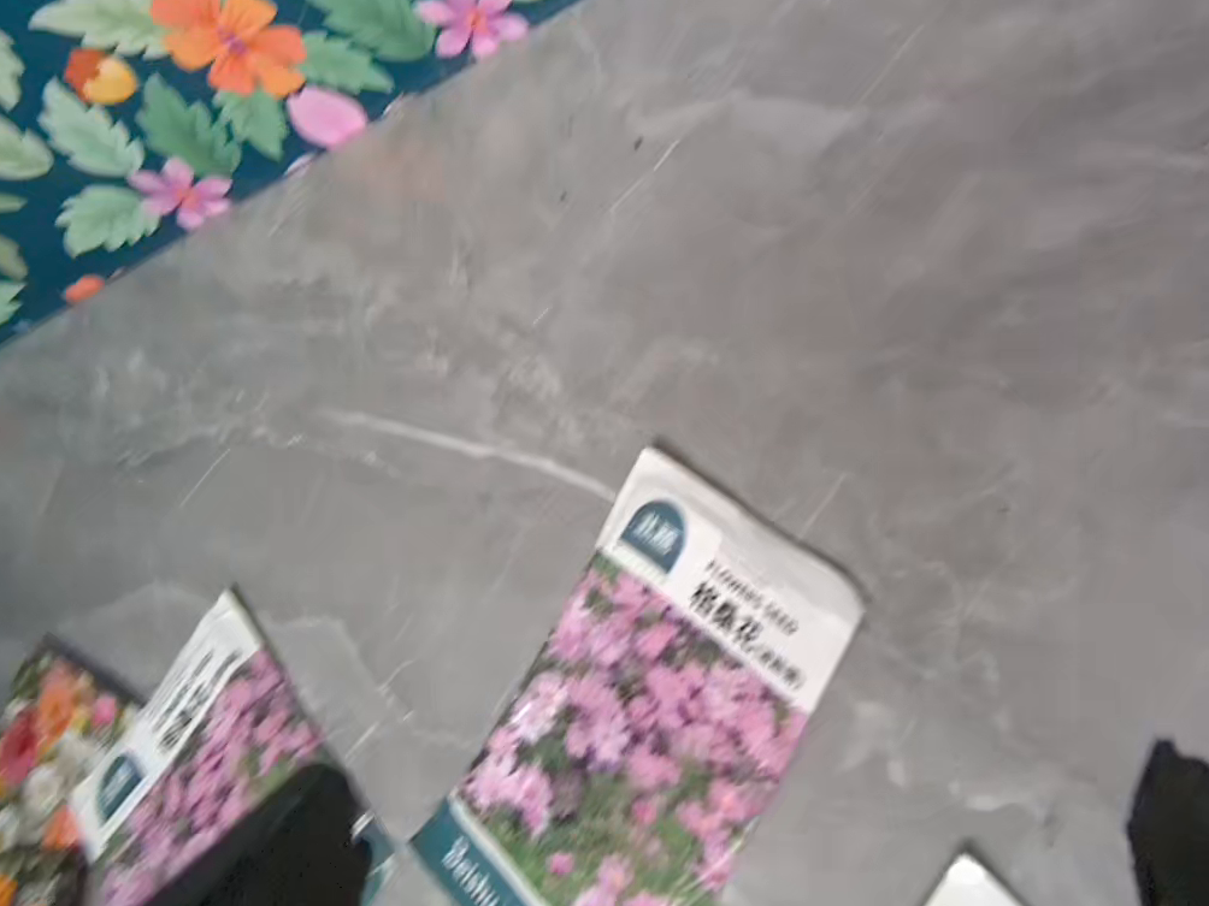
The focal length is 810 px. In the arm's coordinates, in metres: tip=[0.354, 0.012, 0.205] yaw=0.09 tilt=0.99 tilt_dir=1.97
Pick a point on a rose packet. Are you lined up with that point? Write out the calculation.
Rose packet: at (591, 825)
Going straight down, the gripper lands at: (992, 795)
Gap right in the picture ~ -0.144 m
Gap up in the picture ~ -0.012 m
Picture right, in the arm's axes = (cos(yaw), sin(yaw)) = (cos(0.09), sin(0.09)) = (0.996, 0.090)
Picture up, in the arm's axes = (-sin(yaw), cos(yaw)) = (-0.090, 0.996)
Move = gap right * picture right + gap up * picture up = -0.144 * (0.996, 0.090) + (-0.012) * (-0.090, 0.996) = (-0.142, -0.025) m
New position = tip + move = (0.354, 0.012) + (-0.142, -0.025) = (0.212, -0.013) m
Distance to move = sqrt((-0.142)**2 + (-0.025)**2) = 0.144 m
Lined up (within 0.02 m)? 0.144 >= 0.02, so no
